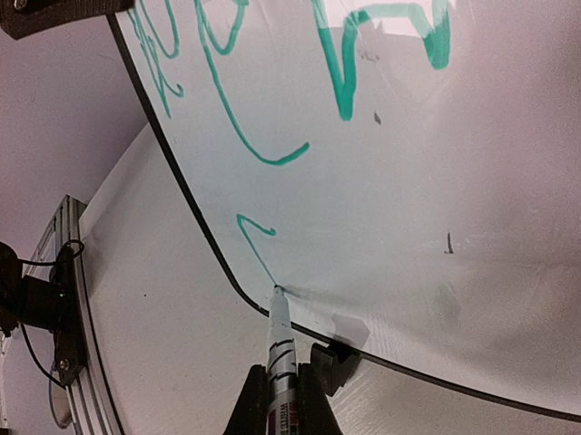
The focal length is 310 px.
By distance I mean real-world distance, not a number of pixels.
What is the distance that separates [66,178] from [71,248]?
12.1 centimetres

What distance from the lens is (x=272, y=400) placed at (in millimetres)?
76

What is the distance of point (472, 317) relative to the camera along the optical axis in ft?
0.258

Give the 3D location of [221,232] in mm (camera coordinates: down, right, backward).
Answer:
(6, -27, -136)

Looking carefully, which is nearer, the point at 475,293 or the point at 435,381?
the point at 475,293

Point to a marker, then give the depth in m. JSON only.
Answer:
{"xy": [280, 349], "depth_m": 0.100}

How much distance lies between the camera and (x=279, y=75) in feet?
0.225

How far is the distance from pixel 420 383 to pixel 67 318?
0.378 m

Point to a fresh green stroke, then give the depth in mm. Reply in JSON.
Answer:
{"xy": [249, 237], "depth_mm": 124}

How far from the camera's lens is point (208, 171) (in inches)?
4.39

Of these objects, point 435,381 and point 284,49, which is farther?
point 435,381

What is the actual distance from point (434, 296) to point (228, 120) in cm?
8.0

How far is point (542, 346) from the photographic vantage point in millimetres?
67

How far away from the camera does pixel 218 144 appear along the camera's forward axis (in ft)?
0.322

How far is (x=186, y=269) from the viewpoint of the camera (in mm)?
255

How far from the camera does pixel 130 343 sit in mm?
262

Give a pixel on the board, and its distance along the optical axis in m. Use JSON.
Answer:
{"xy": [408, 208], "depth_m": 0.071}

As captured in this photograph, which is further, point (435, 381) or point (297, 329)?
point (297, 329)

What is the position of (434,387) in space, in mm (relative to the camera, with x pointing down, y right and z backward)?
(86, 77, -131)

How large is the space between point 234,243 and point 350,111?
8.6 cm
